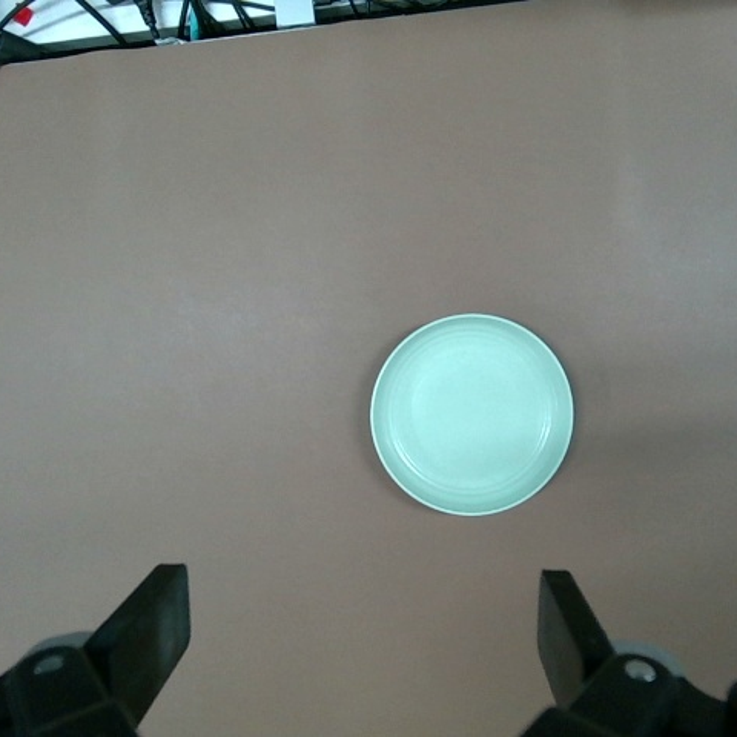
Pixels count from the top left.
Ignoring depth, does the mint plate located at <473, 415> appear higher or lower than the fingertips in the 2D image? In the 2D image, the mint plate located at <473, 415> appears higher than the fingertips.
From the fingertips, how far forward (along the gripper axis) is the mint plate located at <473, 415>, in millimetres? 439 millimetres more.
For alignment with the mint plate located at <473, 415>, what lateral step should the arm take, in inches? Just about 3.2 inches to the right.
